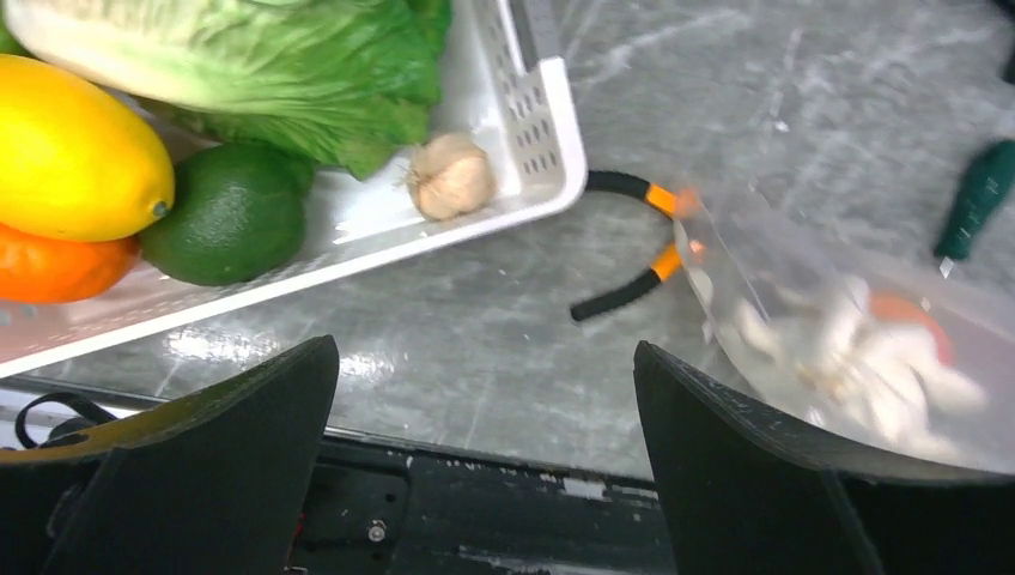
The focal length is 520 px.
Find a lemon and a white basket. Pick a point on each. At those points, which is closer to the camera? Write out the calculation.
Lemon: at (86, 164), depth ≈ 18.2 cm
White basket: at (505, 102), depth ≈ 28.8 cm
Depths: 18.2 < 28.8
Closer: lemon
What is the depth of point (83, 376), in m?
0.29
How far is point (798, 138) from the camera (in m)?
0.34
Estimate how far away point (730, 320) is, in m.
0.29
